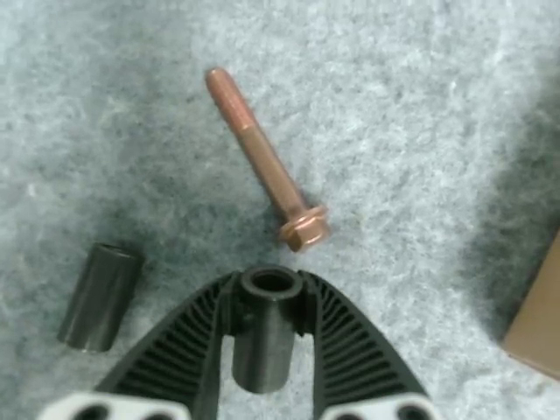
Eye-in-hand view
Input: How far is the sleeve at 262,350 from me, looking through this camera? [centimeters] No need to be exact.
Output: 11
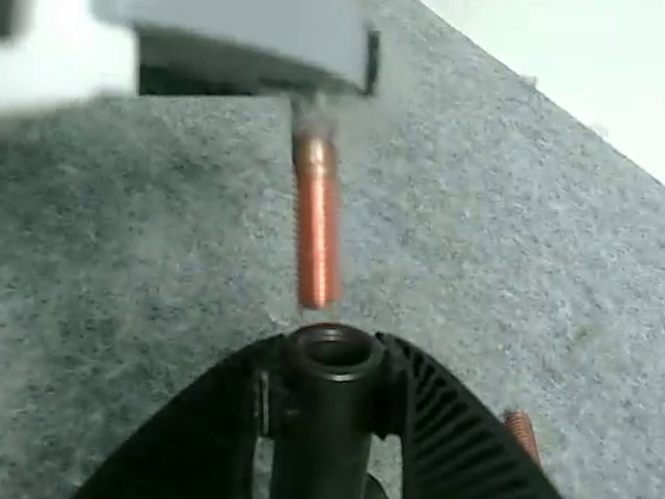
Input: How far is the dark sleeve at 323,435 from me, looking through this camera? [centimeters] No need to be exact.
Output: 11
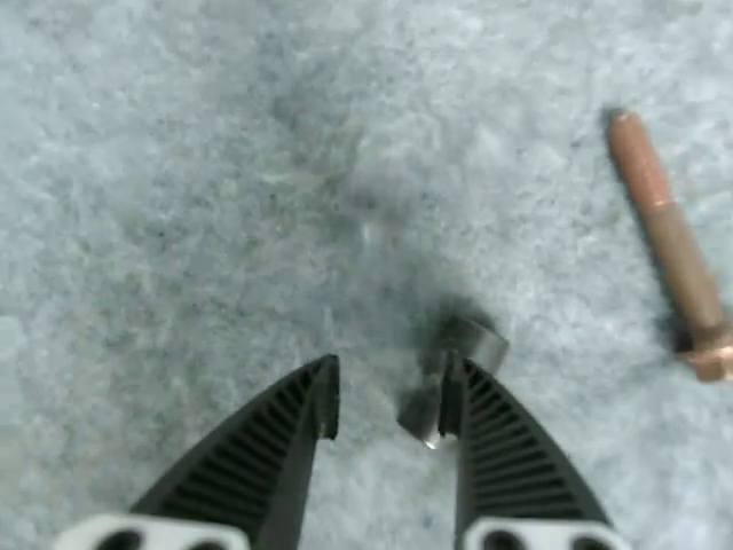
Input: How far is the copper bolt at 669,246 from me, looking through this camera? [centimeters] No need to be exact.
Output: 13
